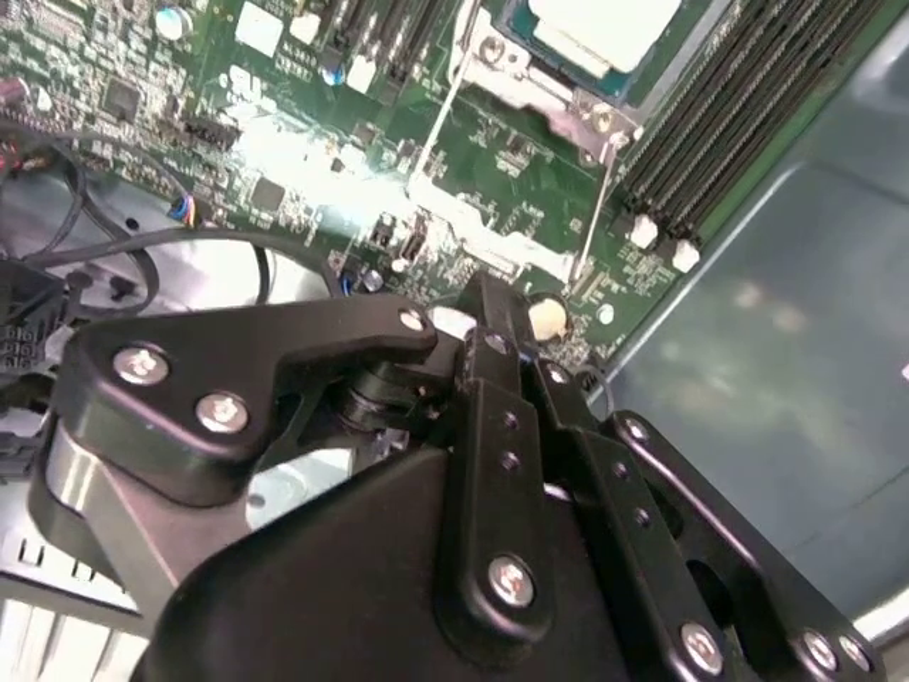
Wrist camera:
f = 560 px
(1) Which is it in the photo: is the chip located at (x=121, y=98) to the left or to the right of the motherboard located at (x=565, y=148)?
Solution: left
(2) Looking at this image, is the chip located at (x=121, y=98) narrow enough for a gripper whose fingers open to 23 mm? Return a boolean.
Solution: true
